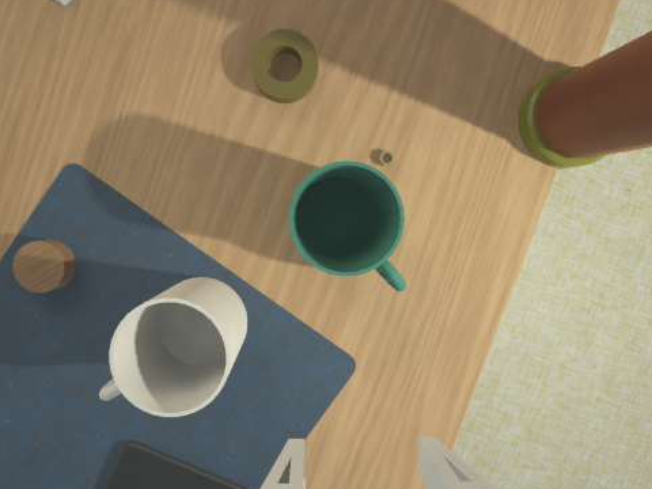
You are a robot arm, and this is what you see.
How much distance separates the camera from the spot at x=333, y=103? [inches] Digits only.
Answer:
16.5
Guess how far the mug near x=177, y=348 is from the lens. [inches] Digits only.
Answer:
16.6
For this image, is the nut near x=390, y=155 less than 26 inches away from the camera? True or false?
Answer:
True
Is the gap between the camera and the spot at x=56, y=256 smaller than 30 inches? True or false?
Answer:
True
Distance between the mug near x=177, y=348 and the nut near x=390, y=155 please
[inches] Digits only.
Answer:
10.8
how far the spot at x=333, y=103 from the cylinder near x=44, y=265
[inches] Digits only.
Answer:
12.0
